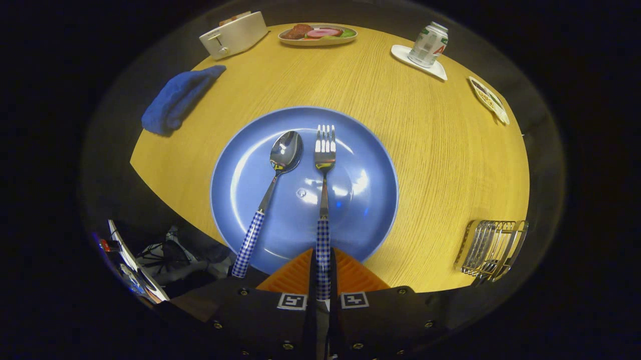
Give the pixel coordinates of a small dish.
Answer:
(490, 99)

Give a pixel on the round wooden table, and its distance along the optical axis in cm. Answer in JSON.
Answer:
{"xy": [440, 149], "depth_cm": 19.3}

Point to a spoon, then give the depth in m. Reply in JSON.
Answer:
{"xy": [284, 152], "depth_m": 0.170}

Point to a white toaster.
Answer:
[234, 34]

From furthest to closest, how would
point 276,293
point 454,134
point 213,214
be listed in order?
point 454,134 > point 213,214 > point 276,293

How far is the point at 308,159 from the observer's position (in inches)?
6.99

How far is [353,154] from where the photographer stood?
0.176 m

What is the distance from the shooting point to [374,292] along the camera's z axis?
0.061m

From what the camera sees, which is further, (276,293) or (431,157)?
(431,157)

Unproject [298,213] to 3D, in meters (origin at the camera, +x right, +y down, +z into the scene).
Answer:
(-0.030, 0.039, 0.174)

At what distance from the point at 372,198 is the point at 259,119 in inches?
6.47

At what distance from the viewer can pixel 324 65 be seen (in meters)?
0.216

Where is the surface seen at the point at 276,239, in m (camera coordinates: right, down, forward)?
(-0.055, 0.075, 0.168)

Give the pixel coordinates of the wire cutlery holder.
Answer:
[493,247]

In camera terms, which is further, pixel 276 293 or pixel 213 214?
pixel 213 214

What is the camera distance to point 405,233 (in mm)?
173

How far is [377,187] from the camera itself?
0.554 feet

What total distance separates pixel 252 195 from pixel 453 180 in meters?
0.282

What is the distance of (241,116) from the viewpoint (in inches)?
7.85

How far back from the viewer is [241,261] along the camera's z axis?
0.405 feet

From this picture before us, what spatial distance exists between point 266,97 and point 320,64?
0.127m

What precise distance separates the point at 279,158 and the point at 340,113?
0.287 ft

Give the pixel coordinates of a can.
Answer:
(428,44)
